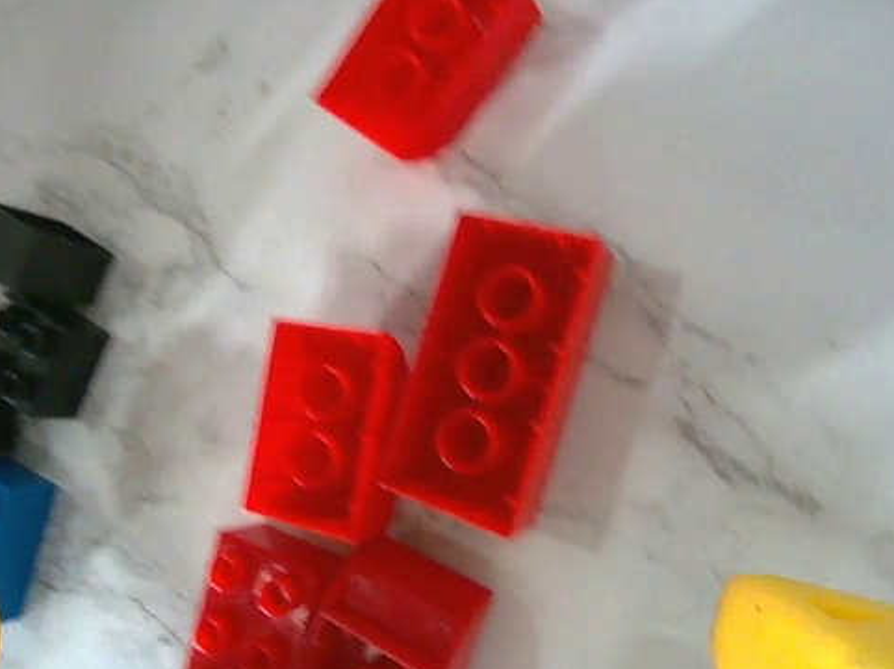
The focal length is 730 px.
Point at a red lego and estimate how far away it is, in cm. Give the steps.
Pixel: (455, 17)
Edge pixels: (372, 13), (491, 88)
Size in the image = √((491 - 372)² + (88 - 13)²) = 141 px
Physical size ≈ 3.5 cm
Distance from the camera = focal length × physical size / size in the image = 730 × 3.5 / 141 = 18.1 cm
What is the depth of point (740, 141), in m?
0.15
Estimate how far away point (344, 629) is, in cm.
16.1
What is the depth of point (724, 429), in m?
0.15
